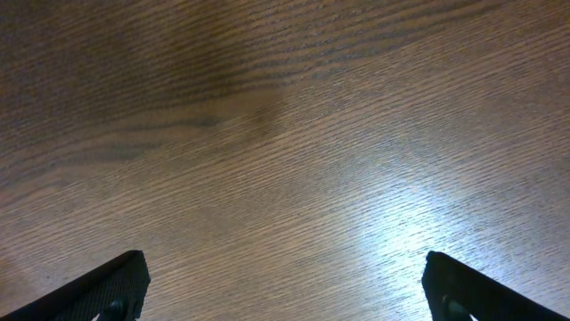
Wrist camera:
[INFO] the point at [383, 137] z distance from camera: 6.7 in
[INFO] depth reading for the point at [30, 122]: 6.3 in
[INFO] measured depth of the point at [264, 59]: 6.3 in
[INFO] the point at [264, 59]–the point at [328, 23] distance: 1.6 in
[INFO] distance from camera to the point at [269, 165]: 6.7 in
